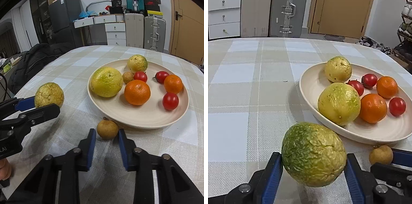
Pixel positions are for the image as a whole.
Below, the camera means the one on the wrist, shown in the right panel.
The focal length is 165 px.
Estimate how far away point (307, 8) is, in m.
1.864
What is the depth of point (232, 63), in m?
0.303
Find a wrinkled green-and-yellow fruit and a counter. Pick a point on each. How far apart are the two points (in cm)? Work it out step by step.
Wrinkled green-and-yellow fruit: pixel (314, 154), depth ≈ 10.0 cm
Counter: pixel (216, 111), depth ≈ 19.9 cm
Difference in the image plane ≈ 13.7 cm
Depth difference = 19.9 - 10.0 = 9.9 cm
Straight-line distance = √(difference in the image plane² + depth difference²) = √(13.7² + 9.9²) = 16.9 cm
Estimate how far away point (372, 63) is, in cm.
42.8
